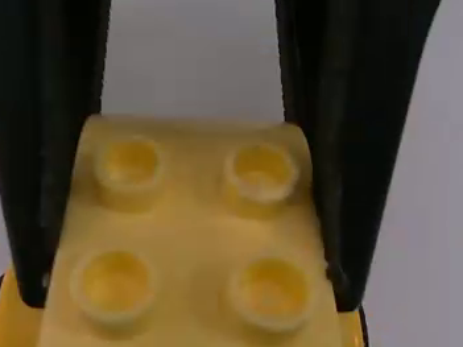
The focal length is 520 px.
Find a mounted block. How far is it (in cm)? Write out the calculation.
Pixel: (190, 310)
Edges: (54, 266), (325, 278)
Span in the image = √((325 − 54)² + (278 − 266)²) = 271 px
True span ≈ 3.3 cm
Depth = focal length × true span / span in the image = 520 × 3.3 / 271 = 6.3 cm
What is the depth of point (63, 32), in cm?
6.3
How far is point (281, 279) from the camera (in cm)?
6.0
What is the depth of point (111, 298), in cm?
6.0
